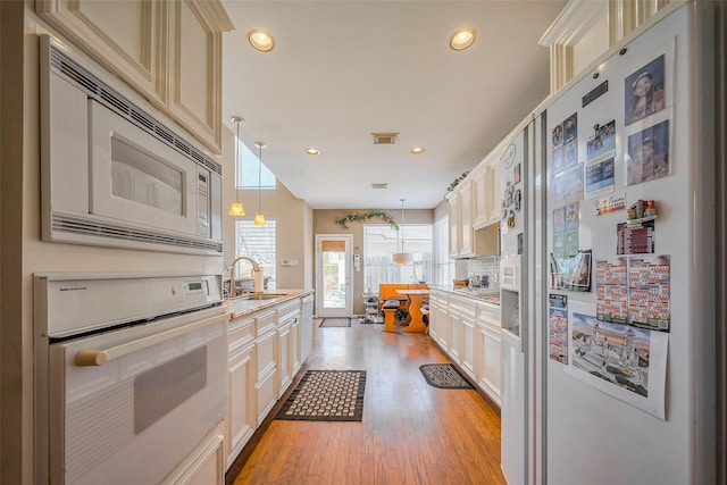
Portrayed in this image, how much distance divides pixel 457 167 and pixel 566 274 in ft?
11.6

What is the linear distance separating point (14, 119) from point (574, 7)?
71.7 inches

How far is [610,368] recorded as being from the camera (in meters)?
0.92

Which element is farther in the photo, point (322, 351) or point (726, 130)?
point (322, 351)

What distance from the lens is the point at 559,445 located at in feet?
3.82

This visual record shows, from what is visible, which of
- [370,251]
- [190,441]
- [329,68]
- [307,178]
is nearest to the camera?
[190,441]

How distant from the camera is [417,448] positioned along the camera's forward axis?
80.6 inches

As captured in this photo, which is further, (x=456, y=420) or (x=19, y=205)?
(x=456, y=420)

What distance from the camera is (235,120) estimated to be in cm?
291

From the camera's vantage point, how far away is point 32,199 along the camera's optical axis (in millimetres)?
585

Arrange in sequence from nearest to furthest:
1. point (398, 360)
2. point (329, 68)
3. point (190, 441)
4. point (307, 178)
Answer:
point (190, 441)
point (329, 68)
point (398, 360)
point (307, 178)

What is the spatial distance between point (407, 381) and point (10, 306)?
3144mm

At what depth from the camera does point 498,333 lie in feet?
7.92

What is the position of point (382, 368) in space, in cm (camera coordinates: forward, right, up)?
(359, 22, -145)

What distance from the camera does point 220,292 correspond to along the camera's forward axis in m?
1.32

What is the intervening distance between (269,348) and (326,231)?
204 inches

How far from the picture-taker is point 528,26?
1.78m

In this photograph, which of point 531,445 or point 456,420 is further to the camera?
point 456,420

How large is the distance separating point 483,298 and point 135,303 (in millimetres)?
2656

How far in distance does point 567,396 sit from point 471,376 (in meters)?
2.06

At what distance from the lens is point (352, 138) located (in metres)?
3.34

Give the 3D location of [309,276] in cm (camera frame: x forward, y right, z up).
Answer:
(701, -121, -76)

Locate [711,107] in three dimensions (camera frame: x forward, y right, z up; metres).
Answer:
(0.72, 0.80, 0.31)
